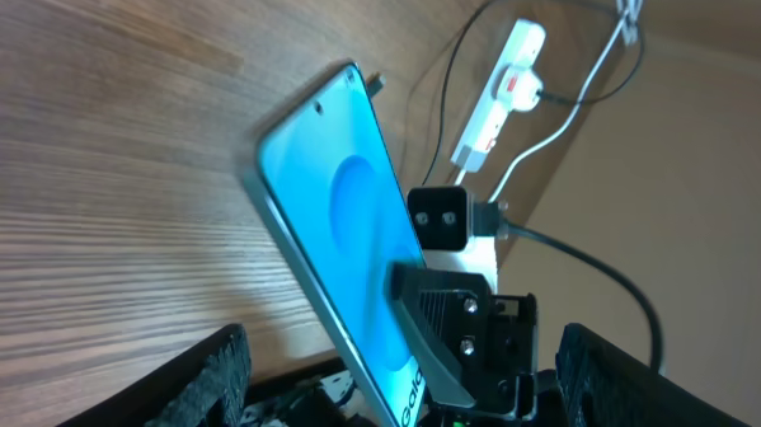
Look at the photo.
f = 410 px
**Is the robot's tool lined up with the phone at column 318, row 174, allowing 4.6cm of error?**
Yep.

